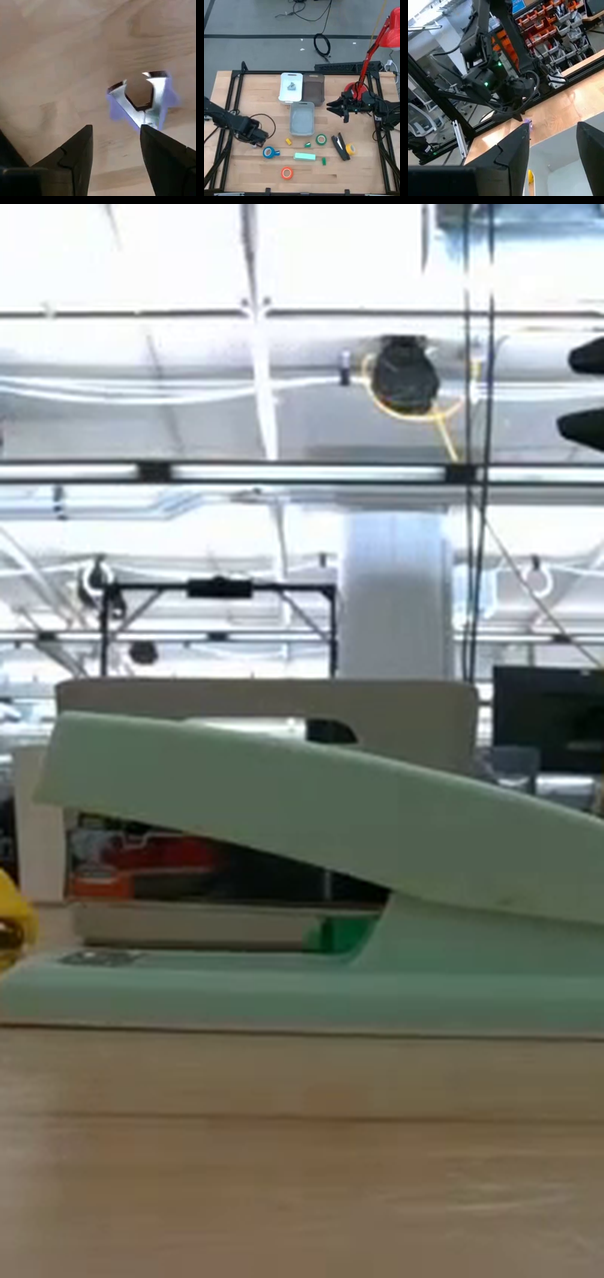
[INFO] proximity winner the spot at pixel (455, 141) vs the spot at pixel (409, 115): The spot at pixel (455, 141).
[INFO] sensor-to-spot at pixel (550, 33) distance: 7 feet.
[INFO] the spot at pixel (491, 143) range from camera: 2 feet.
[INFO] measured distance the spot at pixel (455, 141) to the spot at pixel (409, 115): 10 feet.
[INFO] the spot at pixel (431, 129) distance to camera: 11 feet.
